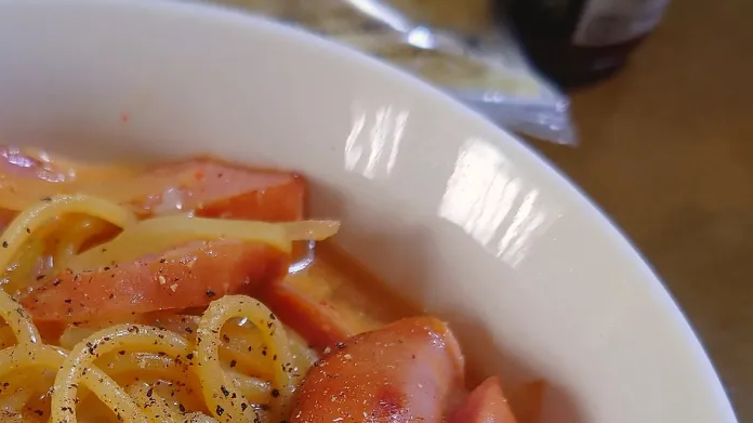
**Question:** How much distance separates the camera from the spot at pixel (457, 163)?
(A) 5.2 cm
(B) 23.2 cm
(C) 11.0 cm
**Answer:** B

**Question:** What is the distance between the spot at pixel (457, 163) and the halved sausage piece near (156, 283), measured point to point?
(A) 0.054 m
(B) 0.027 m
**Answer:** A

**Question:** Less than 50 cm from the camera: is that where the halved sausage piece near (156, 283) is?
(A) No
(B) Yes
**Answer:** B

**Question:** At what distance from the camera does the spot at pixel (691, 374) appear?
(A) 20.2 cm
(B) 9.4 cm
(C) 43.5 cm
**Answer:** A

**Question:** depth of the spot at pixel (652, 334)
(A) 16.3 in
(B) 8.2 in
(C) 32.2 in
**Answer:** B

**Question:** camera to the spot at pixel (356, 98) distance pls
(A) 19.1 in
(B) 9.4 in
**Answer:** B

